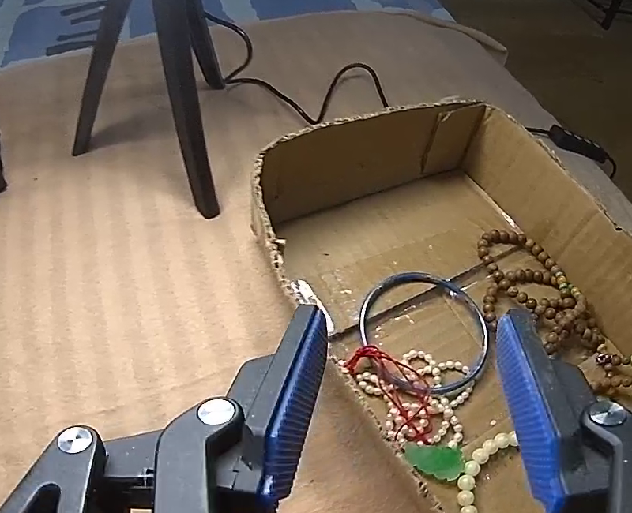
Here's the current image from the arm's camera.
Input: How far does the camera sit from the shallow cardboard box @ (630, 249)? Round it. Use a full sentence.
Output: The shallow cardboard box @ (630, 249) is at a depth of 9 in.
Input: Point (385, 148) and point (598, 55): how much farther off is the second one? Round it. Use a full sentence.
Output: In this image, point (598, 55) is behind point (385, 148) by roughly 36 in.
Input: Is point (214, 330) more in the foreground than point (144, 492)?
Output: Nope.
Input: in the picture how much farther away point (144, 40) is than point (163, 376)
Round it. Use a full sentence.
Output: Measured from the camera, point (144, 40) sits behind point (163, 376) by 7 in.
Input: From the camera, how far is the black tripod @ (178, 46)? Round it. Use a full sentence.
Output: The camera sees the black tripod @ (178, 46) at a depth of 10 in.
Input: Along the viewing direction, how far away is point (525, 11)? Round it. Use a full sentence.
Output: Point (525, 11) is at a depth of 53 in.
